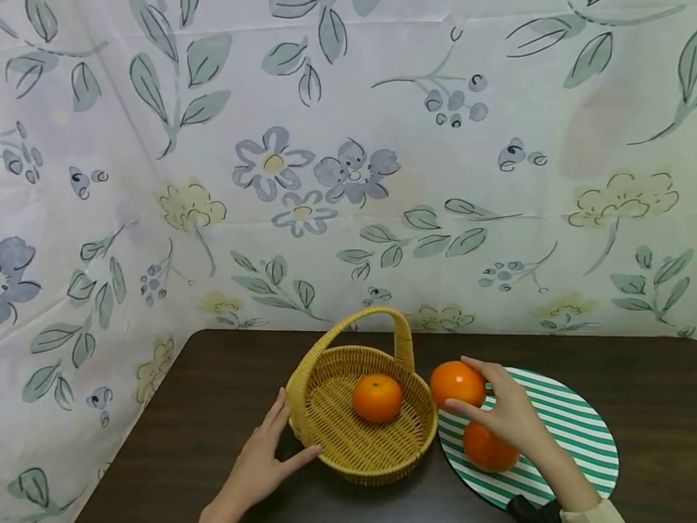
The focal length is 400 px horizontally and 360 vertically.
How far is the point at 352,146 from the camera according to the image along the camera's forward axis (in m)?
0.527

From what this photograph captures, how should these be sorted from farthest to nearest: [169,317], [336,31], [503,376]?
[169,317] > [503,376] > [336,31]

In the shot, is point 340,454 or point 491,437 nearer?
point 491,437

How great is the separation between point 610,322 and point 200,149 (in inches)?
29.88

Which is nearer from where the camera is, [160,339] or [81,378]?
[81,378]

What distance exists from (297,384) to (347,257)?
252mm

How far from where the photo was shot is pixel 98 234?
59.1 cm

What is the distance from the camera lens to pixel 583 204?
552mm

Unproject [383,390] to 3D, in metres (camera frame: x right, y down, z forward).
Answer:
(0.054, 0.215, 0.617)

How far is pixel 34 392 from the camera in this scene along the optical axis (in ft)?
1.647

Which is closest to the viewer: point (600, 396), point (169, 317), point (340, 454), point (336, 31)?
point (336, 31)

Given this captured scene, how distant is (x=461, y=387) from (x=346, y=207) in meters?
0.322

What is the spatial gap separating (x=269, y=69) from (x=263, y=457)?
534mm

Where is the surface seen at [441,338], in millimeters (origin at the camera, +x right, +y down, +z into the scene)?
(204, 187, 889)

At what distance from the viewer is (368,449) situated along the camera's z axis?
617mm

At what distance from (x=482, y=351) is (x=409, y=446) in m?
0.307

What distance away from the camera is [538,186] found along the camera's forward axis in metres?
0.536

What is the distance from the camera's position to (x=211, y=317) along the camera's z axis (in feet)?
2.725

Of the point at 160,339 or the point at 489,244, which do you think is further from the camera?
the point at 160,339

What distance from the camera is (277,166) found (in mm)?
546

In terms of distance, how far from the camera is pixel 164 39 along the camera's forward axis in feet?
1.485

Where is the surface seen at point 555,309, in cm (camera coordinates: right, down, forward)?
(36.5, 9.4, 70.6)

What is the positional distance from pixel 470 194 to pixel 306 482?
497 millimetres
